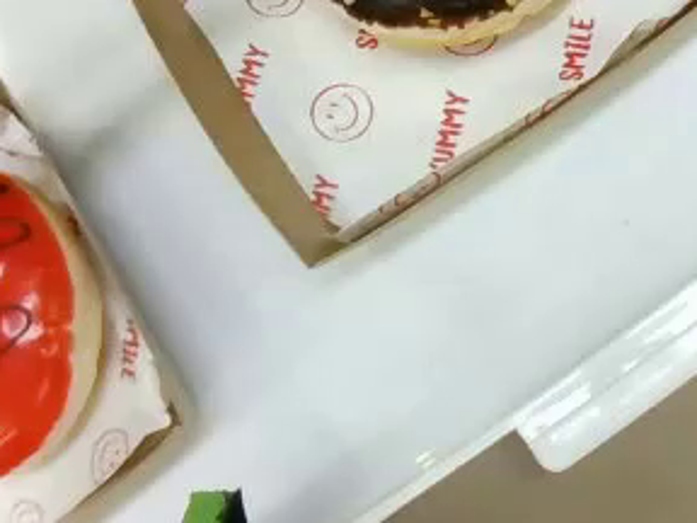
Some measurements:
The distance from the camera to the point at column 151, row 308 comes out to 26 centimeters.
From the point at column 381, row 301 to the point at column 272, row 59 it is 8 centimeters.
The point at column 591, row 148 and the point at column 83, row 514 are 19 centimeters apart.
